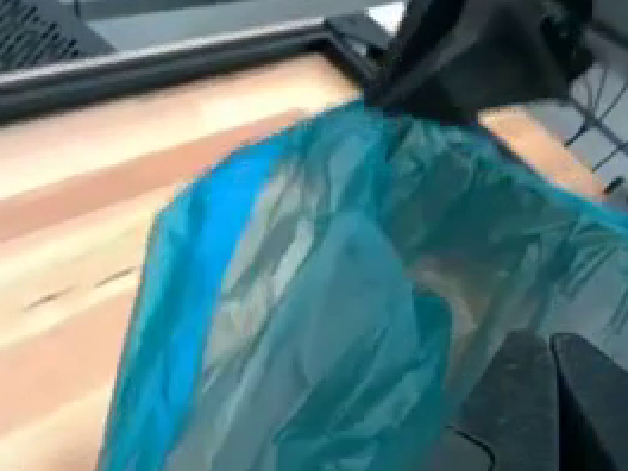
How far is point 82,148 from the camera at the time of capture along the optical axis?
0.55 metres

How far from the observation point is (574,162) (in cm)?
79.7

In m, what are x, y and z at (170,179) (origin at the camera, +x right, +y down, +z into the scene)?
(-0.094, -0.038, 0.562)

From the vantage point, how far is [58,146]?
0.55 meters

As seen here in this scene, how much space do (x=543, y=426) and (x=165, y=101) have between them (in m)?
0.57

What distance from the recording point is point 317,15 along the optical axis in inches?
100.07

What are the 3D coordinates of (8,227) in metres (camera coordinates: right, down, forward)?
(-0.171, -0.005, 0.490)

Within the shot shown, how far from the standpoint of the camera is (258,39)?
0.69 metres

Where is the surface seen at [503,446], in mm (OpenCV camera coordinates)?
(17, 19, 69)

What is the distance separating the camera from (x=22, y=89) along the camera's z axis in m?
0.56

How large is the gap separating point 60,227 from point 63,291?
4.8 centimetres

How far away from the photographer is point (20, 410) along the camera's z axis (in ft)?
1.37

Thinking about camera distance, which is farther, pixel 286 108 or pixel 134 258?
pixel 286 108

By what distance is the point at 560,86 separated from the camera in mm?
278

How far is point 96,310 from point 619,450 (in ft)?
1.42

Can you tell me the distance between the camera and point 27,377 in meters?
0.43

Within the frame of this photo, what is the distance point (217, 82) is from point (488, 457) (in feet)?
2.02

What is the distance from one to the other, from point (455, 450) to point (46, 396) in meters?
0.39

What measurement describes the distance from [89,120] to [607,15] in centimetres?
42.3
